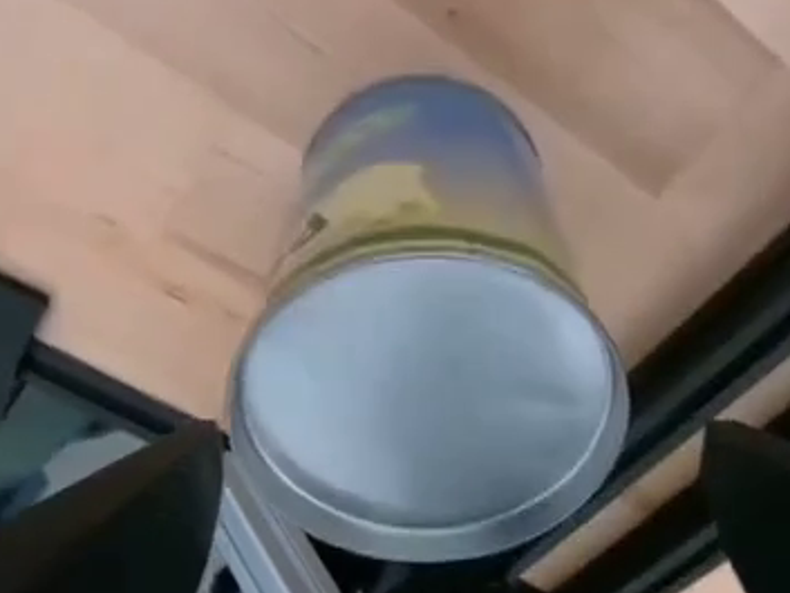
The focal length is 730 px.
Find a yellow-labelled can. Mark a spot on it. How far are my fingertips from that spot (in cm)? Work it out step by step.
Where the fingertips would meet: at (476, 446), depth ≈ 10.9 cm
Yellow-labelled can: at (421, 341), depth ≈ 10.6 cm
Forward = object depth - fingertip depth = 10.6 - 10.9 = -0.3 cm
Right of the fingertips ≈ -0.8 cm
Down from the fingertips ≈ -1.6 cm
Straight-line distance = sqrt(forward^2 + right^2 + down^2) = sqrt((-0.3)^2 + (-0.8)^2 + (-1.6)^2) = 1.8 cm
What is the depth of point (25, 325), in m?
0.216
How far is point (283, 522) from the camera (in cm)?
26.0
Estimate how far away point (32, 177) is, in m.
0.198
